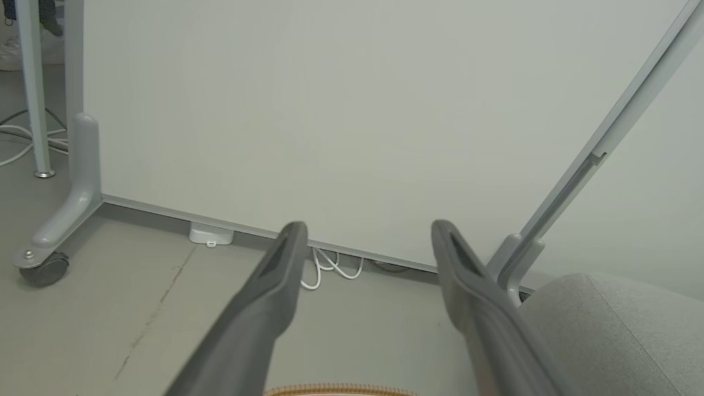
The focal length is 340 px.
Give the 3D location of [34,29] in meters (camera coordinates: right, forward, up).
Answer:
(-0.609, 0.670, 0.325)

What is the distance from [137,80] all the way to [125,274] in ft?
1.171

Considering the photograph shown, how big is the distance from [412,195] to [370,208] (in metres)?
0.097

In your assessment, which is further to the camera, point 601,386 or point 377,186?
point 377,186

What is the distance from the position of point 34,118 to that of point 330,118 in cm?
65.0

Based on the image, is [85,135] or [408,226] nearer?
[85,135]

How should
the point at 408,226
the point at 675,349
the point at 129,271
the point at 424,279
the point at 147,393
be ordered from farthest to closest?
1. the point at 424,279
2. the point at 408,226
3. the point at 129,271
4. the point at 147,393
5. the point at 675,349

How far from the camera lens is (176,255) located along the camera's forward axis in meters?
0.740

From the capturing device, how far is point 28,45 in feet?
2.237

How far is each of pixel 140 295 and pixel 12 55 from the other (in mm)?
1056

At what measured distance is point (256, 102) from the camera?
627 millimetres

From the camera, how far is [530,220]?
2.648 feet

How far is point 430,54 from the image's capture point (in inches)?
23.40

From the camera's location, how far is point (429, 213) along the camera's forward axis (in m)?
0.776

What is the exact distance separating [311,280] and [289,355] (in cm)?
19.4

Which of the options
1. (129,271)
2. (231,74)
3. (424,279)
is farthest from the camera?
(424,279)

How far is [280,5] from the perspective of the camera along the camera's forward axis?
548 mm

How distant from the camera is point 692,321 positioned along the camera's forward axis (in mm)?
480

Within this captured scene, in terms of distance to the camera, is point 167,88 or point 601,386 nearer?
point 601,386

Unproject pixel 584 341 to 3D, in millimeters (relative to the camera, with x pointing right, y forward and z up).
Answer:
(365, 487, -226)

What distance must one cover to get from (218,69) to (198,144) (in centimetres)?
15.2

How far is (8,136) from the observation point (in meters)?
0.885

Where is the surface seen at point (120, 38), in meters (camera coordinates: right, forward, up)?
(-0.371, 0.565, 0.256)
